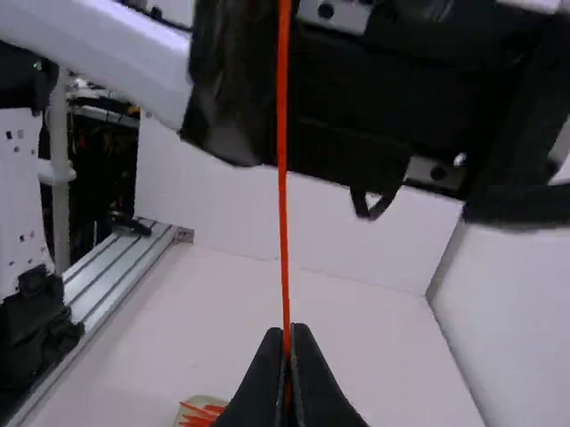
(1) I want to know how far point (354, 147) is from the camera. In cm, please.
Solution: 12.6 centimetres
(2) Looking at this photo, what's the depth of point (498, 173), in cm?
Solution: 11.2 centimetres
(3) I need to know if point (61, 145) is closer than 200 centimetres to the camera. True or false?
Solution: true
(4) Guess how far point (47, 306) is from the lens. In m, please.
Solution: 0.399 metres
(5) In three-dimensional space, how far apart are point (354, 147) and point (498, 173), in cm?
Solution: 4.8 centimetres
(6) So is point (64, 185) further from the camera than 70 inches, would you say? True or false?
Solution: false
